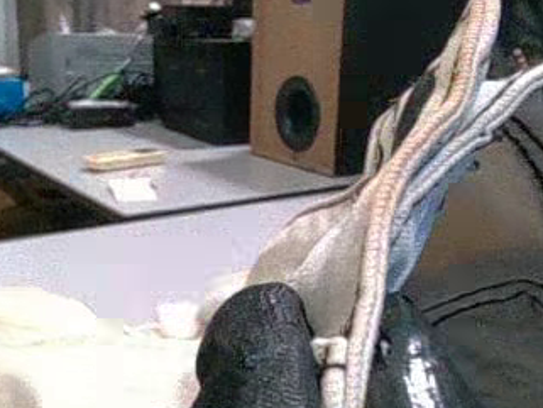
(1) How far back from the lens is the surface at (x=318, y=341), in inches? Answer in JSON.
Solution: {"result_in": 3.0}
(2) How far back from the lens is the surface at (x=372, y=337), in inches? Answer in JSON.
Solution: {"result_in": 2.9}
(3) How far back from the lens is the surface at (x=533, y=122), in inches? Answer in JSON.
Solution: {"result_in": 3.9}
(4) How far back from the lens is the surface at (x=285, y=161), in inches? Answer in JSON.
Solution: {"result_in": 42.2}
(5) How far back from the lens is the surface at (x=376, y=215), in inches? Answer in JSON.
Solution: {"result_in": 3.1}
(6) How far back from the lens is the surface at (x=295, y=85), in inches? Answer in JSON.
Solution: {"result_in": 41.4}
